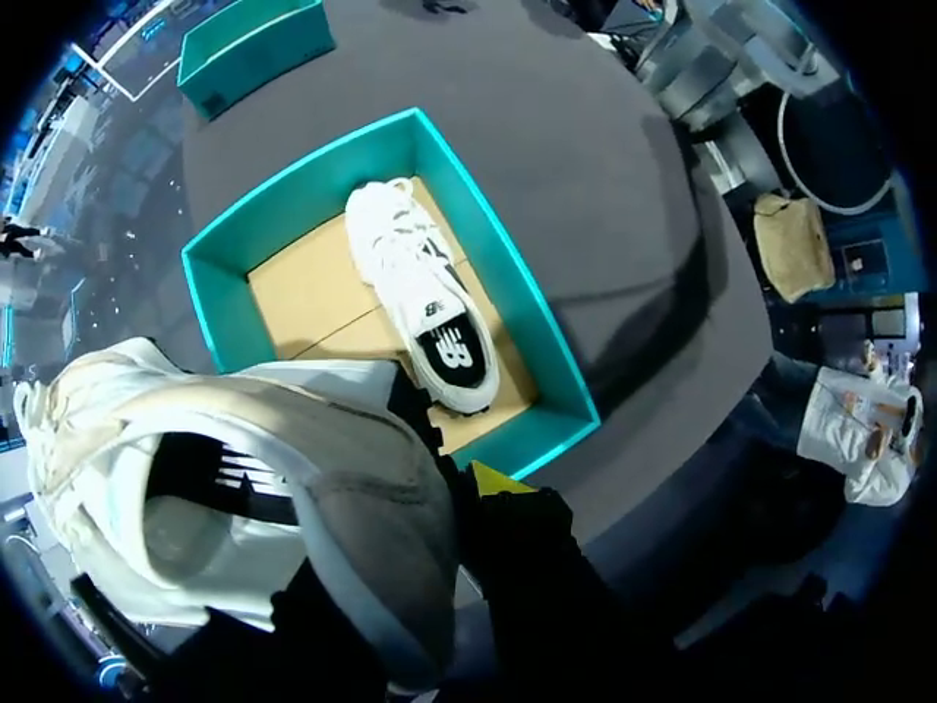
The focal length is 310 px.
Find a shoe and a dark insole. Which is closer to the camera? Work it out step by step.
Shoe: pixel (401, 255), depth: about 29.7 cm
Dark insole: pixel (454, 352), depth: about 33.9 cm
Depths: 29.7 < 33.9
Closer to the camera: shoe
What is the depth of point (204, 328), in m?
0.230
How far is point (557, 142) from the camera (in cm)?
40.5
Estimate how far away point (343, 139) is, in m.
0.243
